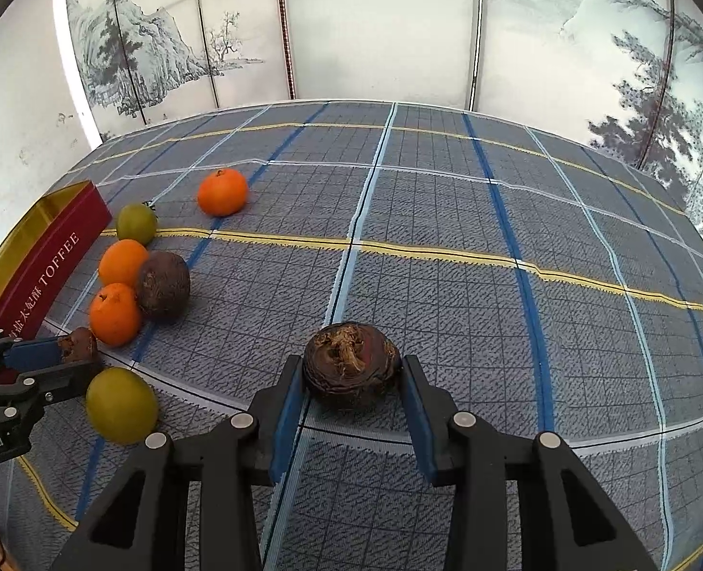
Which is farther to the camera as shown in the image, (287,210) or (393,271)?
(287,210)

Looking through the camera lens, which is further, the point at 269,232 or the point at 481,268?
the point at 269,232

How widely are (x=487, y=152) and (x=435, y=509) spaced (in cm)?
31.8

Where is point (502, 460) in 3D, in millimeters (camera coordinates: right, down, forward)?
(37, 43, 57)

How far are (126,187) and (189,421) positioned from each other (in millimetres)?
324

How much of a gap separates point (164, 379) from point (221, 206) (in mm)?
127

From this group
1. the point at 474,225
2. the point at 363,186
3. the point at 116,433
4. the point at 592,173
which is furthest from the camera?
the point at 592,173

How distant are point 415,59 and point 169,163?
62.2 centimetres

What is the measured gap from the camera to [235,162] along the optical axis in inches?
10.68

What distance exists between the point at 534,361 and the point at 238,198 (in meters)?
0.21

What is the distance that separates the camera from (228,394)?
12.1cm

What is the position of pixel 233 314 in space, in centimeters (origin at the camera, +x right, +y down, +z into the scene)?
(-6.4, 1.6, 15.0)

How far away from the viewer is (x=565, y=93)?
45.7cm

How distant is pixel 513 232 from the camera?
186 mm

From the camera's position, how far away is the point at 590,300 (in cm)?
14.5

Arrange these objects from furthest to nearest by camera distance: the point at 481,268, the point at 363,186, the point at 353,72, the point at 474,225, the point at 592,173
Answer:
the point at 353,72 → the point at 592,173 → the point at 363,186 → the point at 474,225 → the point at 481,268

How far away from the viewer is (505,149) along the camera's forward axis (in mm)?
282

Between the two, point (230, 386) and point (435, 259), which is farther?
point (435, 259)

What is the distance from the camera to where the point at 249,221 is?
20.1 cm

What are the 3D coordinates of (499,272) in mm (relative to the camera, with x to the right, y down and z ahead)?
(88, -8, 161)

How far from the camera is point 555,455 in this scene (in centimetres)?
5.4

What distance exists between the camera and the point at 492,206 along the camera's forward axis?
205 mm

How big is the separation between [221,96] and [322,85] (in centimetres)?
51.6
